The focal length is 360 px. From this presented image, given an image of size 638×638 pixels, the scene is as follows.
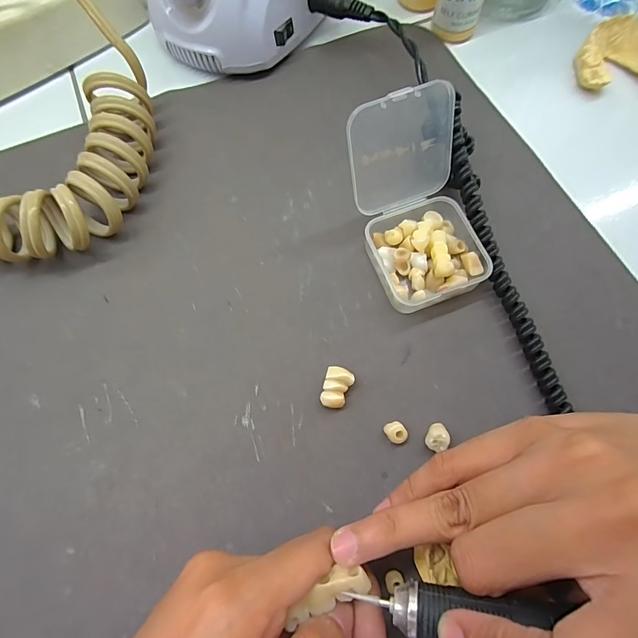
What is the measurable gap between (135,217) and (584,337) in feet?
0.870

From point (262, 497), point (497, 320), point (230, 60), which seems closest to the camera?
point (262, 497)

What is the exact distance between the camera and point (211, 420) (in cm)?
18.4

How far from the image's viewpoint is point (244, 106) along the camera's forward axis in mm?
257

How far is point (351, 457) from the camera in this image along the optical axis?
178mm

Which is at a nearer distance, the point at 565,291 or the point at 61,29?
the point at 565,291

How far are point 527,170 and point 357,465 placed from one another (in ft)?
0.681

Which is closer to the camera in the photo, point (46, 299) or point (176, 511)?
point (176, 511)

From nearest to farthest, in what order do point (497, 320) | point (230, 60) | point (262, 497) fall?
point (262, 497) → point (497, 320) → point (230, 60)

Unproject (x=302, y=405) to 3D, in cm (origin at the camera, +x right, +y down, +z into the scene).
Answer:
(-0.8, 4.4, 18.5)

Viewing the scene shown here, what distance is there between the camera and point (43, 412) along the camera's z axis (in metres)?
0.187

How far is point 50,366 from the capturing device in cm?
19.4

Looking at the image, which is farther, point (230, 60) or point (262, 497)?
point (230, 60)

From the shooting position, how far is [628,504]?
0.097 metres

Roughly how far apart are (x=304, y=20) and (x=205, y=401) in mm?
268

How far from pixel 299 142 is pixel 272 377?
0.158 m

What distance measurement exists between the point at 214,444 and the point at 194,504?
0.092ft

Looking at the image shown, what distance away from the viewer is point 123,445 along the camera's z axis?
18.1 centimetres

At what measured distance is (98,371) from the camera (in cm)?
19.3

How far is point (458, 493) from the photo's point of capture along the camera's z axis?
13.2 centimetres

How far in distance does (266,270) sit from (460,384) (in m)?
0.122

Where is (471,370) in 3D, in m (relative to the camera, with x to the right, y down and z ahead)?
(0.079, 0.027, 0.191)

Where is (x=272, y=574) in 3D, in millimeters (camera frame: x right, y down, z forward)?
(-16, 86, 123)
